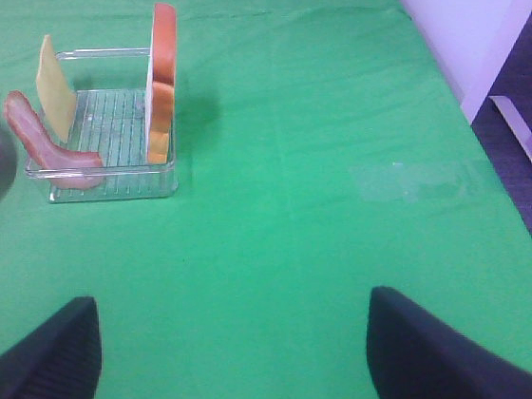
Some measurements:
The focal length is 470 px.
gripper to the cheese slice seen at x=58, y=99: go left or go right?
Left
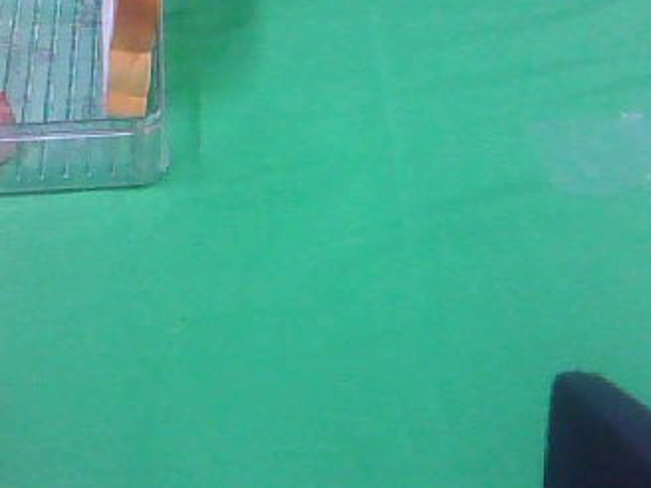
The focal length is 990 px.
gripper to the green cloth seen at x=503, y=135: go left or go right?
Right
